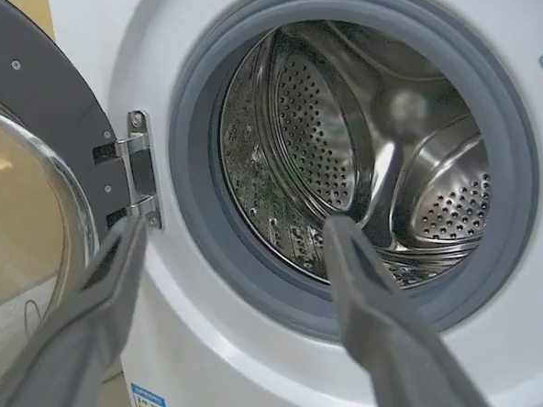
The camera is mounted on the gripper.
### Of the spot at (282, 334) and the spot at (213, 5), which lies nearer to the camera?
the spot at (213, 5)

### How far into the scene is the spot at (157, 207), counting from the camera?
511 millimetres

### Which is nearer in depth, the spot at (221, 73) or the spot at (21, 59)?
the spot at (21, 59)

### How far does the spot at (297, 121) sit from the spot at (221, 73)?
395 millimetres

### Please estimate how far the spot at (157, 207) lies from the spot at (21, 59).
209 millimetres

